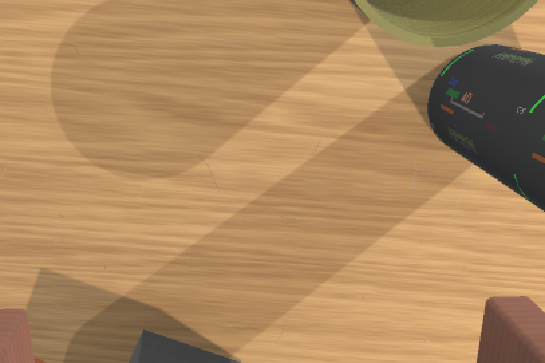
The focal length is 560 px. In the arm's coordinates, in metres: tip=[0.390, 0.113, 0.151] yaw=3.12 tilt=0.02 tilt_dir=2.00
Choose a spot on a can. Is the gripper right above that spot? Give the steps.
Can: pixel (542, 134)
Going straight down, the gripper lands at: (222, 144)
Offset right in the picture ≈ 0.100 m
Offset up in the picture ≈ 0.028 m
Picture right, in the arm's axes = (cos(yaw), sin(yaw)) = (cos(3.12), sin(3.12)) = (-1.000, 0.022)
Picture up, in the arm's axes = (-sin(yaw), cos(yaw)) = (-0.022, -1.000)
Move = offset right × picture right + offset up × picture up = 0.100 × (-1.000, 0.022) + 0.028 × (-0.022, -1.000) = (-0.101, -0.026) m
New position = tip + move = (0.390, 0.113) + (-0.101, -0.026) = (0.289, 0.087) m
Length of the move = √((-0.101)² + (-0.026)²) = 0.104 m
Lined up (within 0.02 m)? 0.104 ≥ 0.02, so no
